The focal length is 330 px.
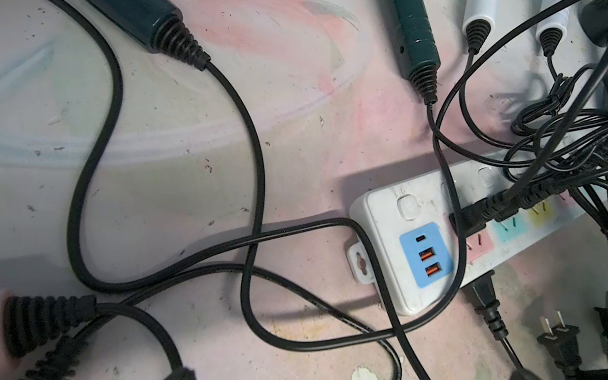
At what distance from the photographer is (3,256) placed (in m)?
0.183

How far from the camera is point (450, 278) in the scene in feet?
0.680

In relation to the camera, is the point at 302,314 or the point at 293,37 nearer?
the point at 302,314

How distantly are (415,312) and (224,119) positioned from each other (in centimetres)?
17.0

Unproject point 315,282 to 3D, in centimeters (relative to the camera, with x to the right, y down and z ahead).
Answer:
(0.9, 5.6, 21.6)

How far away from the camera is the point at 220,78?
0.234 m

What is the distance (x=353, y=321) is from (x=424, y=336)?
0.056 m

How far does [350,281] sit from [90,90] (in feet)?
0.635

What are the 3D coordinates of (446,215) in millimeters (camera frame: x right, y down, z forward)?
(102, 17, 221)

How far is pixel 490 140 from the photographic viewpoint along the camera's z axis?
26.5 centimetres

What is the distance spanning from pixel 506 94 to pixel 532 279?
18.0 cm

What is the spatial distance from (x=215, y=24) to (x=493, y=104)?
10.46 inches

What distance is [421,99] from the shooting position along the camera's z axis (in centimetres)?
28.4

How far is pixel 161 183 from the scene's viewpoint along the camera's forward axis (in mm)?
210

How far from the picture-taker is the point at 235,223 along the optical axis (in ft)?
0.700

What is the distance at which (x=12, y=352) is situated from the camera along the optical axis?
0.512 feet

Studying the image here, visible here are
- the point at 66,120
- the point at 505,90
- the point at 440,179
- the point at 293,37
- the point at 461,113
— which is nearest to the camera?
the point at 66,120

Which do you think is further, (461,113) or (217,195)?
(461,113)

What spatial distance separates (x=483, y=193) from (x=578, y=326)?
151 mm

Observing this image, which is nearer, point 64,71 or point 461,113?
point 64,71

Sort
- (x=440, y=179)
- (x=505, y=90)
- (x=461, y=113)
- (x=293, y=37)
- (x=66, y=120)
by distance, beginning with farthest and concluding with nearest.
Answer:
(x=505, y=90) > (x=461, y=113) > (x=293, y=37) > (x=440, y=179) > (x=66, y=120)

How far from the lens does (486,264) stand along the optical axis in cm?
21.7

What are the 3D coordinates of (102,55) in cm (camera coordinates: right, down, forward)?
(-12.1, -7.8, 22.3)
